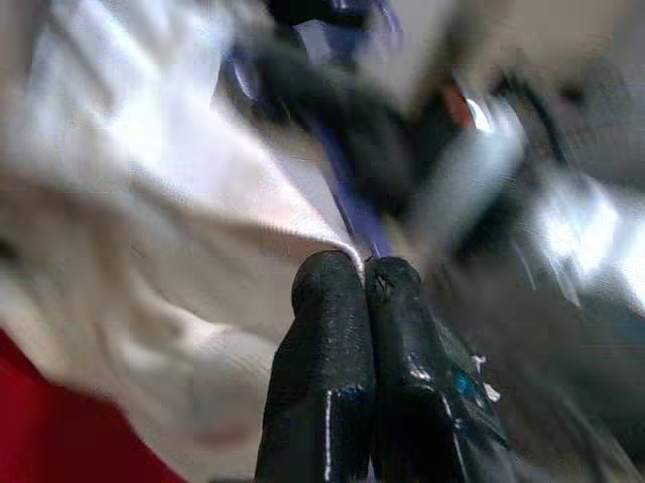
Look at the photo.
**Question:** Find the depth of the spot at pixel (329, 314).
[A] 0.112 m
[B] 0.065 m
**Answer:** [B] 0.065 m

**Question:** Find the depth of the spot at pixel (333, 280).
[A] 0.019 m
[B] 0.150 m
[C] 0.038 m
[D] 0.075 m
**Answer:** [D] 0.075 m

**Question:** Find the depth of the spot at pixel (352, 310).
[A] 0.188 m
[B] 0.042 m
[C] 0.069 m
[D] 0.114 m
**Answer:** [C] 0.069 m

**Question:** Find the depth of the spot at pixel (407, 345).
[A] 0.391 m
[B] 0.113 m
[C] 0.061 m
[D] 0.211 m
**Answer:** [C] 0.061 m

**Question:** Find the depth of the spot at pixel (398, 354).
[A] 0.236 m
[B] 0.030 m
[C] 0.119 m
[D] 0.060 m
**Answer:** [D] 0.060 m

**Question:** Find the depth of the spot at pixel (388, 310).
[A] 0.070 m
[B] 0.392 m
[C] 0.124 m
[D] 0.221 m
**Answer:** [A] 0.070 m

